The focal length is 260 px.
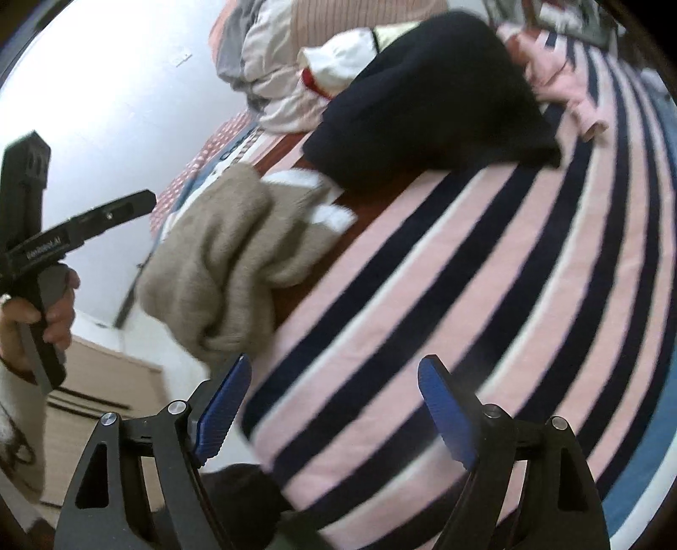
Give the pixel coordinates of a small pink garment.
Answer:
(563,89)

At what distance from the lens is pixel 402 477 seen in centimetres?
16.4

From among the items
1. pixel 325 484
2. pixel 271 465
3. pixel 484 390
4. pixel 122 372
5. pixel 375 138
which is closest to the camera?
pixel 484 390

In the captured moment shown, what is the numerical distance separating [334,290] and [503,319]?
168 mm

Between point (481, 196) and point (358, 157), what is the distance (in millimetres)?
149

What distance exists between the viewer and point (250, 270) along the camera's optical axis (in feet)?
0.880

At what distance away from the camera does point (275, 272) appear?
0.287m

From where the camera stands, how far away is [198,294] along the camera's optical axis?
244 millimetres

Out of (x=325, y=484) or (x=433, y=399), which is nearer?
(x=433, y=399)

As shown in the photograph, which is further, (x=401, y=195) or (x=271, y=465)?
(x=401, y=195)

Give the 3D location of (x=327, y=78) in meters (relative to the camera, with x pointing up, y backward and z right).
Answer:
(0.321, -0.306, -0.008)

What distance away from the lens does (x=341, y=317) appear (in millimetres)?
256

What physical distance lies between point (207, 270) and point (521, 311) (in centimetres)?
30.2

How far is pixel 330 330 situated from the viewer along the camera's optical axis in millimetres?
255

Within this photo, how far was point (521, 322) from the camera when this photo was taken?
17.0cm

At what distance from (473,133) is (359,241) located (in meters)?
0.212

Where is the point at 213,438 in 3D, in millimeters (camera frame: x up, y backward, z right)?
(-50, -70, -40)

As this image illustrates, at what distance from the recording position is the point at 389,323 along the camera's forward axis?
0.230 metres
